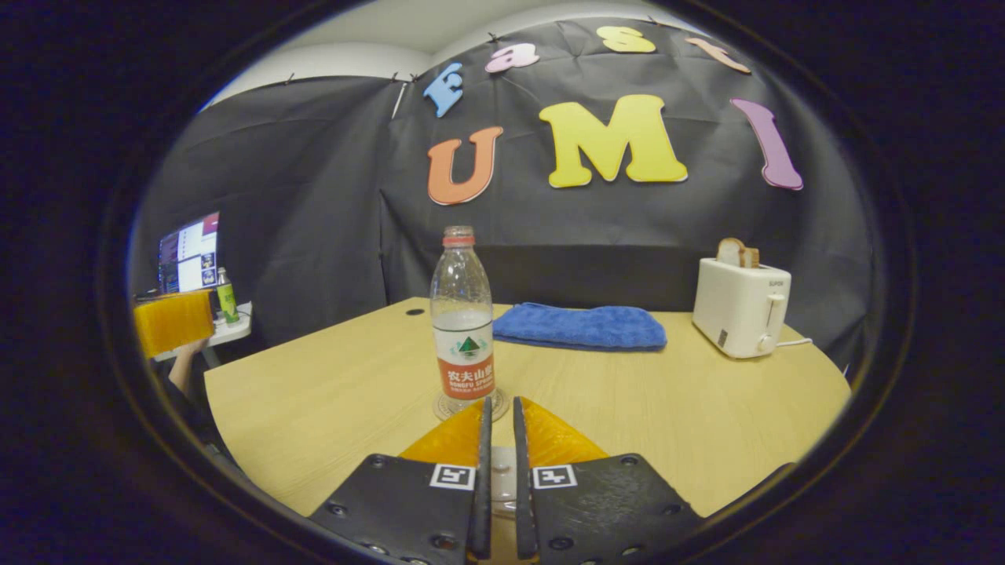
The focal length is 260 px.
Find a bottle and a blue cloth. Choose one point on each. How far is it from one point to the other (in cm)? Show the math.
Bottle: pixel (458, 289), depth ~ 23.0 cm
Blue cloth: pixel (608, 328), depth ~ 45.3 cm
Offset across the image ~ 25.1 cm
Depth offset = 45.3 - 23.0 = 22.3 cm
Straight-line distance = sqrt(offset across the image**2 + depth offset**2) = sqrt(25.1**2 + 22.3**2) = 33.6 cm
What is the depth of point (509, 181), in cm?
71.6
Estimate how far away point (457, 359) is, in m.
0.25
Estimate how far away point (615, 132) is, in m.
0.48
